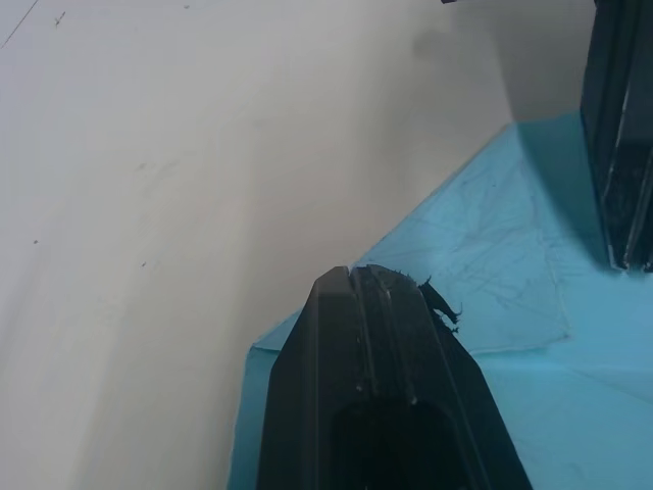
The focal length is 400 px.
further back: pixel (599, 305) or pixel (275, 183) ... Pixel (275, 183)
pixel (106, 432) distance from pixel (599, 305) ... 5 in
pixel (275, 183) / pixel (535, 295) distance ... 3 in
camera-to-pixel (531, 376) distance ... 3 in
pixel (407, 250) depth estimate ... 4 in
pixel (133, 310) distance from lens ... 5 in
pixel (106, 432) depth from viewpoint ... 4 in
